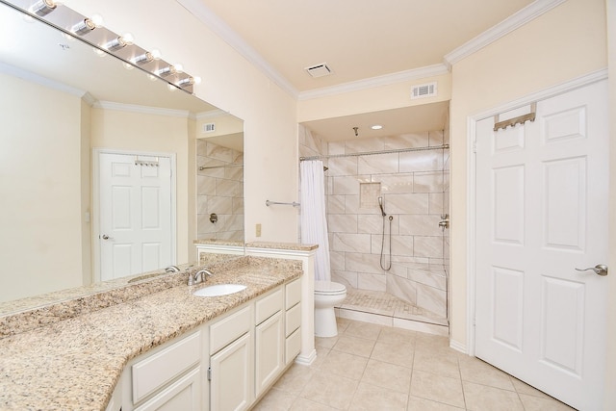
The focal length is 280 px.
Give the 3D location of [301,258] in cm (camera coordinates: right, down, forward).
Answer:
(-5, 42, 219)

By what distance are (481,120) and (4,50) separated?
287 centimetres

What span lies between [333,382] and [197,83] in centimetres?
231

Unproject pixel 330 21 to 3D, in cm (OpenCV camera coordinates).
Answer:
(17, -137, 205)

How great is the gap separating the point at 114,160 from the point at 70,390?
1.05m

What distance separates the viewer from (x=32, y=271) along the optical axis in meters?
1.12

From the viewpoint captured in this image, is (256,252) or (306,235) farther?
(306,235)

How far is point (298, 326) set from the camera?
2170 mm

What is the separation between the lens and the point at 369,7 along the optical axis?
1.91 metres

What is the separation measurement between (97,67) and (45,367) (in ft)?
4.23

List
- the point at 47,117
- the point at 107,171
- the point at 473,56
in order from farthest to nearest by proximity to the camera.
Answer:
the point at 473,56 → the point at 107,171 → the point at 47,117

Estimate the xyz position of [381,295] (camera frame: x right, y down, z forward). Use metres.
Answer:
(1.00, 1.23, 3.74)

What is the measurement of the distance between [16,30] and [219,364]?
1.64 metres

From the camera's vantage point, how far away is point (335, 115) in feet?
10.3

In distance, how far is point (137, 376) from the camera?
0.98 m

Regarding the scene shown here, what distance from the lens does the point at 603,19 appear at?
157 cm

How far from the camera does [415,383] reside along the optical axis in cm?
200

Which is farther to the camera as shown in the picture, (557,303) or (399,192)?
(399,192)

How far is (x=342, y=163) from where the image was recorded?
430cm

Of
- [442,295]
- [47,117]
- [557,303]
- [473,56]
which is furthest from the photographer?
[442,295]

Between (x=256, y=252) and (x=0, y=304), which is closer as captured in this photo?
(x=0, y=304)

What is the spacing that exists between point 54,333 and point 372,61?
2.87m

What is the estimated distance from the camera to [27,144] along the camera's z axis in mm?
1084
